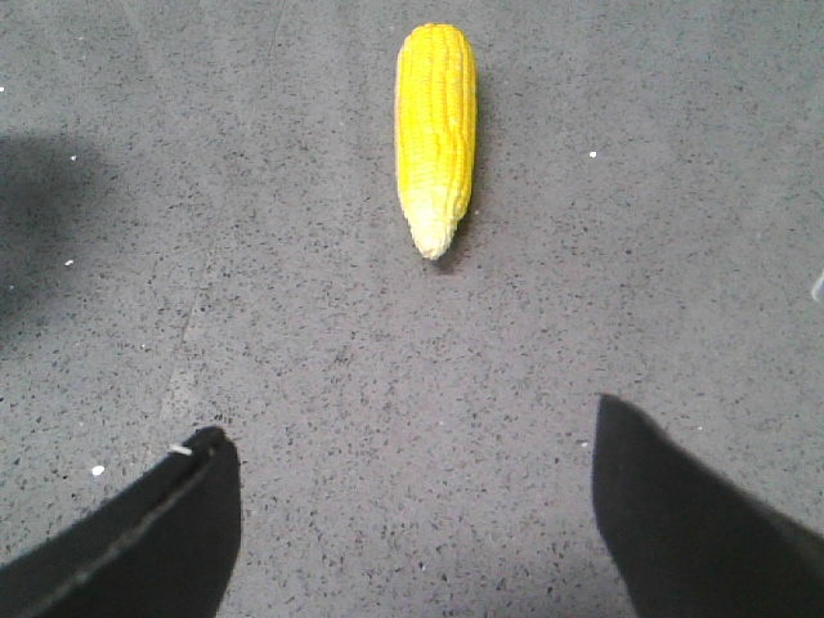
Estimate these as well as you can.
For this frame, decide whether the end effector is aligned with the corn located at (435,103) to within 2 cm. no
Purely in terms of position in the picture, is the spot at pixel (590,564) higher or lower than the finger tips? lower
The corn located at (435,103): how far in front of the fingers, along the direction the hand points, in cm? 28.4
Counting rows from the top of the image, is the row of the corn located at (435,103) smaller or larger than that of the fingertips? smaller
